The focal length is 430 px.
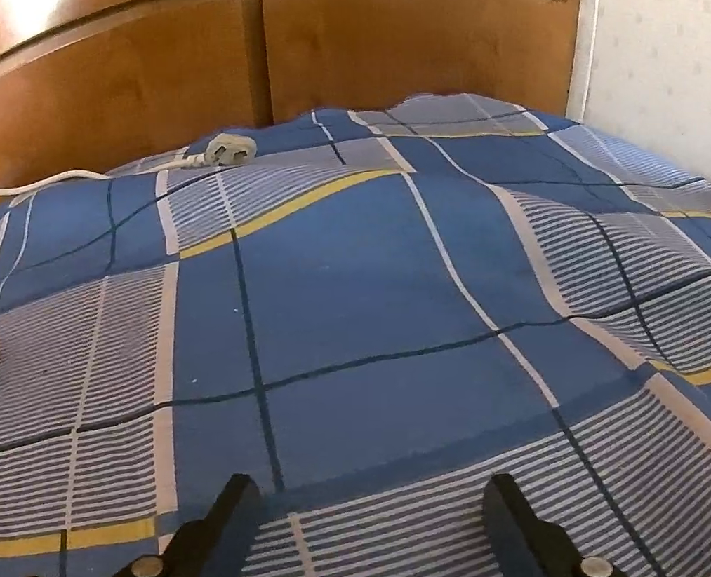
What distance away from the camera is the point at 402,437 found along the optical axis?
130 millimetres

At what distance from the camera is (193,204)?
238 mm

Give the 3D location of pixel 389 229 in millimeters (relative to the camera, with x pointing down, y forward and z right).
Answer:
(-29, 209, 16)

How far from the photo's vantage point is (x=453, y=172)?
30.3 centimetres

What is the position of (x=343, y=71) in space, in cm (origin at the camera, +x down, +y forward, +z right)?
(-23.2, 41.6, -1.4)

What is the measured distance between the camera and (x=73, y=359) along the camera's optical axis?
0.167 metres

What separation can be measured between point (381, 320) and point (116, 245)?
0.176 meters

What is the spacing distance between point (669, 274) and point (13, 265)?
404 mm

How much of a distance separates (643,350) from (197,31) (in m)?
0.435

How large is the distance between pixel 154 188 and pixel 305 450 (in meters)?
0.203

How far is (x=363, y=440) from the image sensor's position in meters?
0.130

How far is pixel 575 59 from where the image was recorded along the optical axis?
0.465m

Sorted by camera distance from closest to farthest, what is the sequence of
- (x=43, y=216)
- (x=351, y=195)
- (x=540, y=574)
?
1. (x=540, y=574)
2. (x=351, y=195)
3. (x=43, y=216)

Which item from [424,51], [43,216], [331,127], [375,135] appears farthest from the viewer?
[424,51]

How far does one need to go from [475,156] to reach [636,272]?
18.8cm

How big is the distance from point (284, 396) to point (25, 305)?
7.29 inches

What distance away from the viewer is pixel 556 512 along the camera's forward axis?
4.10 inches

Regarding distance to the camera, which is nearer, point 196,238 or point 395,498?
point 395,498

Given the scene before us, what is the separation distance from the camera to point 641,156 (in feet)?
1.130

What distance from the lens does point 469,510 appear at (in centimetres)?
10.8

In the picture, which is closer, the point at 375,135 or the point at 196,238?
the point at 196,238

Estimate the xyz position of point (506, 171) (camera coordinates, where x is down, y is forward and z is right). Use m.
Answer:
(-0.093, 0.309, 0.113)
